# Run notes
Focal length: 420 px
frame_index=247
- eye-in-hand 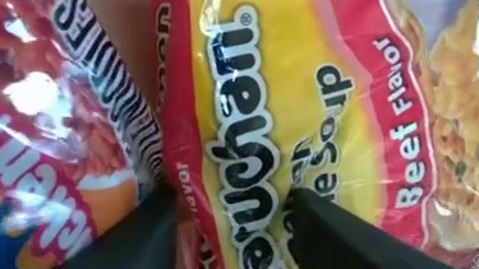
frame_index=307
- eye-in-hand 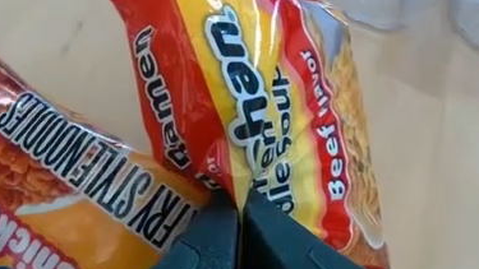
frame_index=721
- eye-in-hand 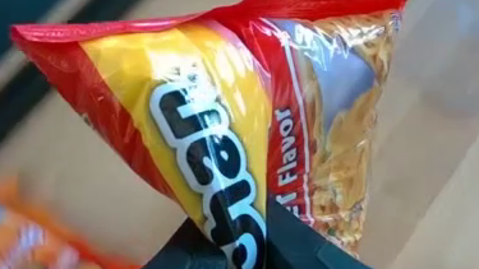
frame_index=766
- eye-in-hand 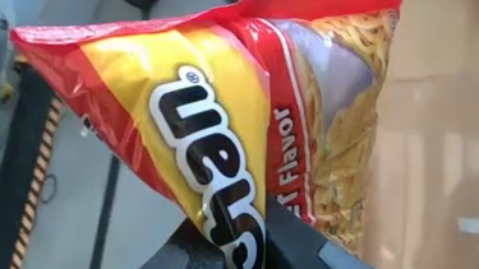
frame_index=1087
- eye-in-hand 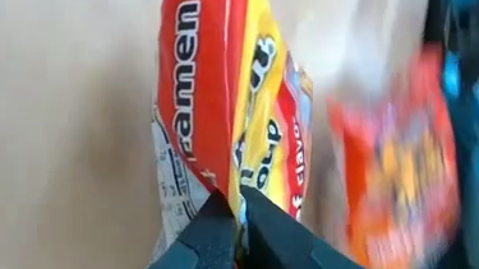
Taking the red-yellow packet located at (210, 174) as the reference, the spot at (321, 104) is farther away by 163 mm.
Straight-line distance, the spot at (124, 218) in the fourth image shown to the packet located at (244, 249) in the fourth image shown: 1598 mm.
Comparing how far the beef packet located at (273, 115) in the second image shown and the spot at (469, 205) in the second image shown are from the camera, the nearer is the beef packet located at (273, 115) in the second image shown.
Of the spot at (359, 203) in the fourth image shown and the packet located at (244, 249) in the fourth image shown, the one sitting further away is the spot at (359, 203) in the fourth image shown.
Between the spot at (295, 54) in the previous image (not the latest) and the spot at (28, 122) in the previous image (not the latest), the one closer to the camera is the spot at (295, 54) in the previous image (not the latest).
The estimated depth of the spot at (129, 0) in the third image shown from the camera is 284 mm.
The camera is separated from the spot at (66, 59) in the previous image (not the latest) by 79 mm.
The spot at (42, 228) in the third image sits 238 mm from the camera.
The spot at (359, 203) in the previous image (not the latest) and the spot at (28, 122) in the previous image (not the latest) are 2354 mm apart.
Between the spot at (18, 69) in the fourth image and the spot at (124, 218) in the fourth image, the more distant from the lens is the spot at (18, 69) in the fourth image.
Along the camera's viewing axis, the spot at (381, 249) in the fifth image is 247 mm out.
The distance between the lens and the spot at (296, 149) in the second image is 116 mm.
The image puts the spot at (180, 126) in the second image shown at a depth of 105 mm.
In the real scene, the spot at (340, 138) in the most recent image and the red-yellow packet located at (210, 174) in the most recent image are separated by 173 mm, point to point.
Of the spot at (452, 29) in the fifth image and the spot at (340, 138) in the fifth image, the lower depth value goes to the spot at (340, 138) in the fifth image.
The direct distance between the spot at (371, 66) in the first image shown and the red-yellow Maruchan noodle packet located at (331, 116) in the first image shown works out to 22 mm.
